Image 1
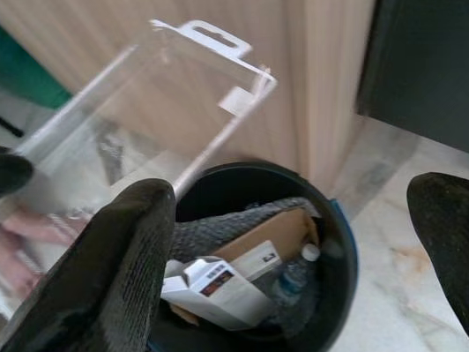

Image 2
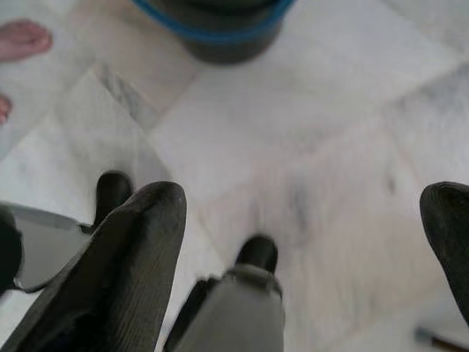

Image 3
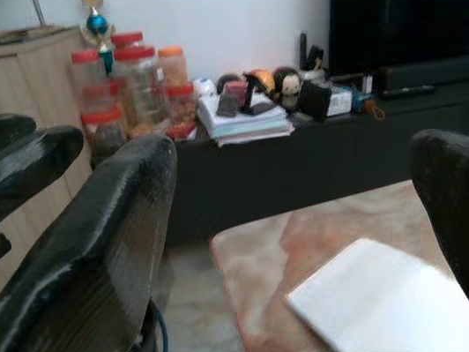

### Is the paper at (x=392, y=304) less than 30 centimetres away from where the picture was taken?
yes

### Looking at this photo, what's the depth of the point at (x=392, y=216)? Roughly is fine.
From the look of it, the point at (x=392, y=216) is 34 centimetres from the camera.

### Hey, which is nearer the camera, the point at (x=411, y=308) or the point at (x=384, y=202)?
Comparing the point at (x=411, y=308) with the point at (x=384, y=202), the nearer to the camera is the point at (x=411, y=308).

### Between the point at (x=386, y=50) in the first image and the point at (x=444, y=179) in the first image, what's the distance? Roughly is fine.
distance from the point at (x=386, y=50) in the first image to the point at (x=444, y=179) in the first image is roughly 47 centimetres

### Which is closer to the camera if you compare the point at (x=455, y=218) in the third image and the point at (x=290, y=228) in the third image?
Between the point at (x=455, y=218) in the third image and the point at (x=290, y=228) in the third image, the one that comes first in depth is the point at (x=455, y=218) in the third image.

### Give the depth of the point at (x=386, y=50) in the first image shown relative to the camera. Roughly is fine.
The camera is separated from the point at (x=386, y=50) in the first image shown by 49 centimetres.

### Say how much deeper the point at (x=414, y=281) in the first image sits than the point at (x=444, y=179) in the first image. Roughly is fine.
Along the optical axis, the point at (x=414, y=281) in the first image is offset behind the point at (x=444, y=179) in the first image by 60 centimetres.

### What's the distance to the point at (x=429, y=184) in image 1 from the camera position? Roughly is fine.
Looking through the camera, the point at (x=429, y=184) in image 1 is about 9 centimetres away.

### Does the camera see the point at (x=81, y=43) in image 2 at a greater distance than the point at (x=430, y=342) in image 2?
yes

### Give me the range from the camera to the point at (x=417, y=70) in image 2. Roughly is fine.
From the lens, the point at (x=417, y=70) in image 2 is about 64 centimetres away.

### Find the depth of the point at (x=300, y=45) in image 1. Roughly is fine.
The point at (x=300, y=45) in image 1 has a depth from the camera of 29 centimetres.

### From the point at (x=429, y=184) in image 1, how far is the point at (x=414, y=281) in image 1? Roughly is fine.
The point at (x=414, y=281) in image 1 lies at a distance from the point at (x=429, y=184) in image 1 of about 70 centimetres.

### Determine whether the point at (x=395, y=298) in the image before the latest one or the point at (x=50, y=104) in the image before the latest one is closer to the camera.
Looking at the point at (x=395, y=298) in the image before the latest one and the point at (x=50, y=104) in the image before the latest one, the camera sits closer to the point at (x=395, y=298) in the image before the latest one.

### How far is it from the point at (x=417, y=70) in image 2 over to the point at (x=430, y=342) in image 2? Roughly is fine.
Going straight from the point at (x=417, y=70) in image 2 to the point at (x=430, y=342) in image 2 covers 48 centimetres.

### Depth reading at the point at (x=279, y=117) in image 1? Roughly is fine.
From where the picture was taken, the point at (x=279, y=117) in image 1 is about 43 centimetres away.

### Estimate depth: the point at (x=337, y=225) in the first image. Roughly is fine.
The image puts the point at (x=337, y=225) in the first image at a depth of 48 centimetres.

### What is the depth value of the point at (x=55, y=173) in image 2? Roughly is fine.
Along the camera's viewing axis, the point at (x=55, y=173) in image 2 is 72 centimetres out.

